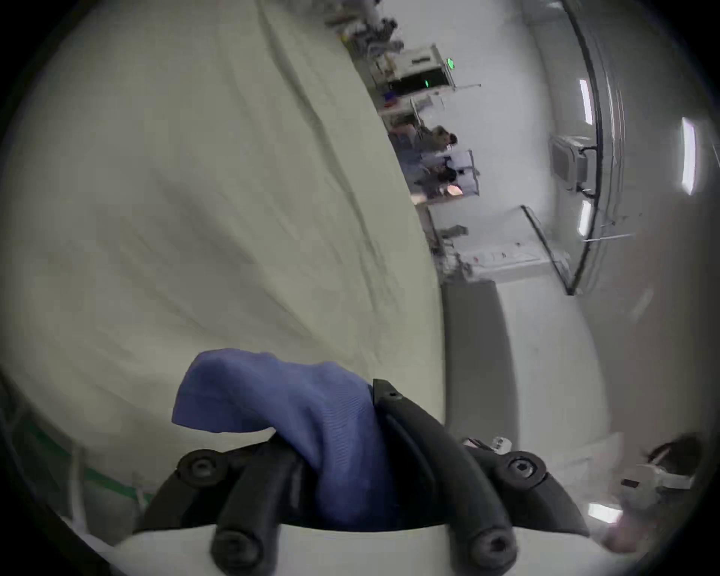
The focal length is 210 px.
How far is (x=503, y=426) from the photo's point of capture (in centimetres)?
90.0

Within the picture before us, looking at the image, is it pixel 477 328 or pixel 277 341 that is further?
pixel 477 328

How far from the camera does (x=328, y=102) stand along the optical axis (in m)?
0.436

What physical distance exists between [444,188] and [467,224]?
5.342ft

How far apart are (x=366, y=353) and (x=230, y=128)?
46.0 centimetres

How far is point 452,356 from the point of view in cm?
136.7

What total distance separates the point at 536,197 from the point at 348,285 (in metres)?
8.730

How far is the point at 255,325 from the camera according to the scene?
8.58 inches

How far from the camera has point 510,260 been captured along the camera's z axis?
22.539ft

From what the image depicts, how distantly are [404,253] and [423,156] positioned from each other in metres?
5.904

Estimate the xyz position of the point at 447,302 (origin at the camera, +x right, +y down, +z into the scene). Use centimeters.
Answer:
(72.8, 11.8, 168.3)

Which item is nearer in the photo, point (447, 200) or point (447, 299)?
point (447, 299)

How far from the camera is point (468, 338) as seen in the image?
4.592 ft

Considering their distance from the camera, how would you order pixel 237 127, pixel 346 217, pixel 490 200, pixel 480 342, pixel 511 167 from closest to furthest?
pixel 237 127, pixel 346 217, pixel 480 342, pixel 511 167, pixel 490 200

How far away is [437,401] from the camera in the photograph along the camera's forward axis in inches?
41.67

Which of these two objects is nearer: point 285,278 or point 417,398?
point 285,278

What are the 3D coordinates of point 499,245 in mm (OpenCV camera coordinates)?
(5701, -1769, 7456)

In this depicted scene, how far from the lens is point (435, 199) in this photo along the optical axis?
6.851 meters

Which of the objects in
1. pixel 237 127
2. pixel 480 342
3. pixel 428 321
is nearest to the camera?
pixel 237 127

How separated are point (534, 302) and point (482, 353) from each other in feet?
24.032

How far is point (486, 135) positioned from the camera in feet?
15.255

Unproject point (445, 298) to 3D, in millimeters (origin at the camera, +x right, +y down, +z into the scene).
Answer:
(719, 82, 1718)

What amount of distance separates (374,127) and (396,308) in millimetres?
868
